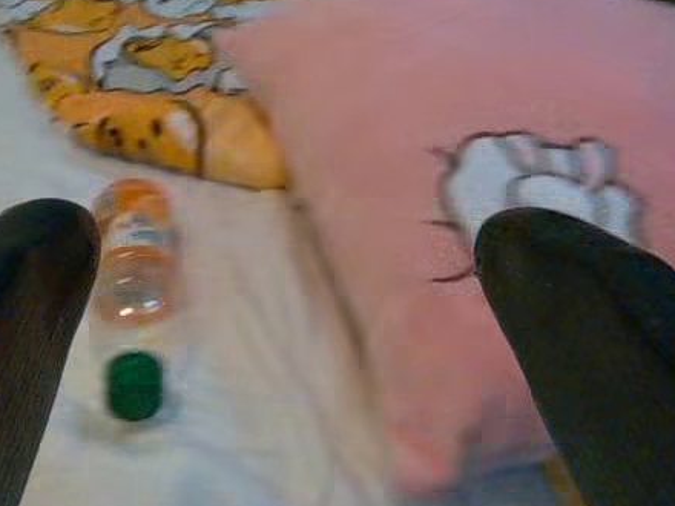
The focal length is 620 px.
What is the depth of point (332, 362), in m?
0.345
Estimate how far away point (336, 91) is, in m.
0.361
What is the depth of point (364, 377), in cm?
33.5
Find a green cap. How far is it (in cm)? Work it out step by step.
Location: (134, 388)
Edges: (134, 351), (134, 420)
Apparent span = 420 - 351 = 69 px
Real span: about 3.2 cm
Distance from the camera = focal length * real span / apparent span = 620 * 3.2 / 69 = 28.8 cm
